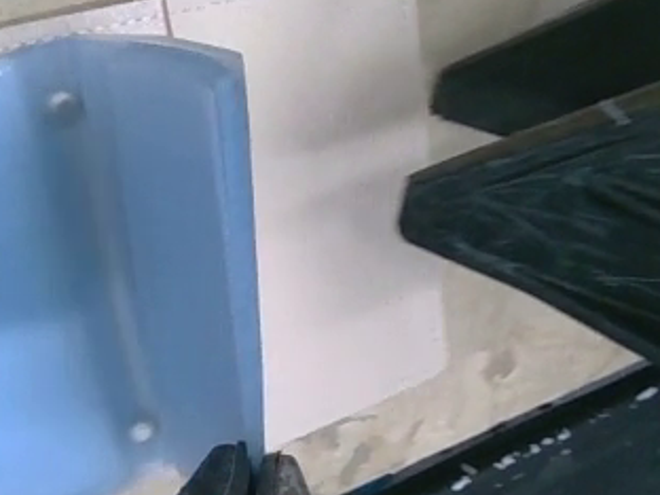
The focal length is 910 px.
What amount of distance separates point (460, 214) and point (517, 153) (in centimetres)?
1.5

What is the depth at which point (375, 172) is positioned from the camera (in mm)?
230

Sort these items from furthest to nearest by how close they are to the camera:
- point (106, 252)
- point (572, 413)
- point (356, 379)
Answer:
point (572, 413) → point (356, 379) → point (106, 252)

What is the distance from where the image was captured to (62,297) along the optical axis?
18.7 centimetres

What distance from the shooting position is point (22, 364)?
18.7 centimetres

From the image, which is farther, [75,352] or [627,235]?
[75,352]

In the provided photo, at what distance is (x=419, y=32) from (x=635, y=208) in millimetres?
84

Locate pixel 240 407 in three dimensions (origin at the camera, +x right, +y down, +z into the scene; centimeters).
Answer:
(-1.5, 2.6, 14.5)

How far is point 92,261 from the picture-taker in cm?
18.7

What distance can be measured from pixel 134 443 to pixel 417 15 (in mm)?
120

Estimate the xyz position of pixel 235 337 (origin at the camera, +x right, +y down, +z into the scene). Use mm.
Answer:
(-15, 14, 141)

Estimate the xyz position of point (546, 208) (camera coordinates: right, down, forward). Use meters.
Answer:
(0.038, -0.007, 0.163)

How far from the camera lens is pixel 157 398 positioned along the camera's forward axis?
0.648 feet

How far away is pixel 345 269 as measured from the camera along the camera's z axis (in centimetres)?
23.6

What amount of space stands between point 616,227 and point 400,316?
10.0cm

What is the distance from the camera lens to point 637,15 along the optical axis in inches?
8.29

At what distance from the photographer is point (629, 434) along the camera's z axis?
0.34 meters

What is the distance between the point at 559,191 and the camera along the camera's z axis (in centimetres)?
16.1

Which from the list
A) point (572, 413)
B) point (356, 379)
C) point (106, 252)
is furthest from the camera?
point (572, 413)

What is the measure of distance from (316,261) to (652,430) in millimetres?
187

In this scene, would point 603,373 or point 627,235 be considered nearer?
point 627,235

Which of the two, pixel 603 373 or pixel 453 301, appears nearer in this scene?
pixel 453 301
